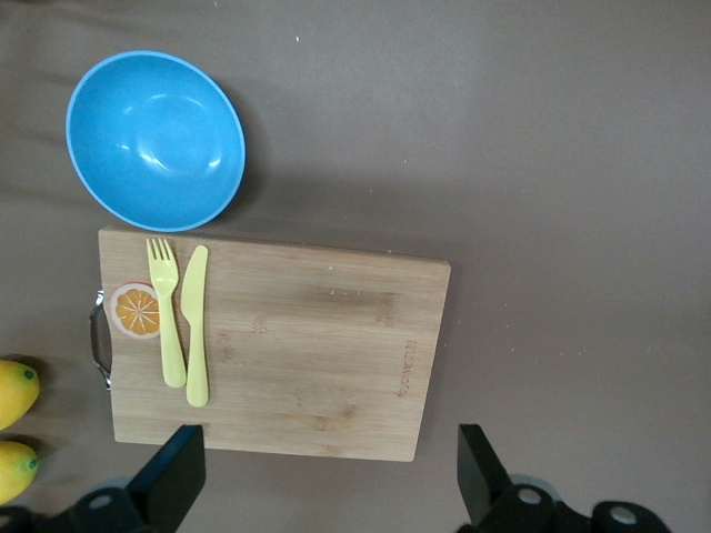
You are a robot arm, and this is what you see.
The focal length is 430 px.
How far is the fruit @ (18, 378) from the end of the gripper fingers? Measure in mm.
Approx. 400mm.

